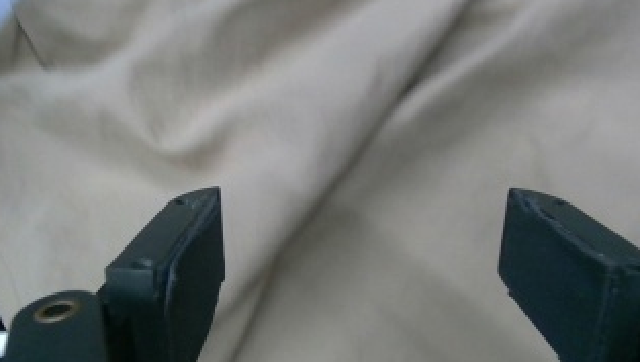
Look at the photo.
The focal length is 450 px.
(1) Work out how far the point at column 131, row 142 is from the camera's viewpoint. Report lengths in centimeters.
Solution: 23.0 centimeters.
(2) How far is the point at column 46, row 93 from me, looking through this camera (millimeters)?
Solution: 257 millimeters.
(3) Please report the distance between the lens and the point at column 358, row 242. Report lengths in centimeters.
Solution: 18.6 centimeters.
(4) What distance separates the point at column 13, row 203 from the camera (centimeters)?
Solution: 23.3 centimeters.
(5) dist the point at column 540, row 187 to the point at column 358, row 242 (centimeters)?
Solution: 7.7 centimeters.
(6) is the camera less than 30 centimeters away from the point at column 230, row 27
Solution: Yes.
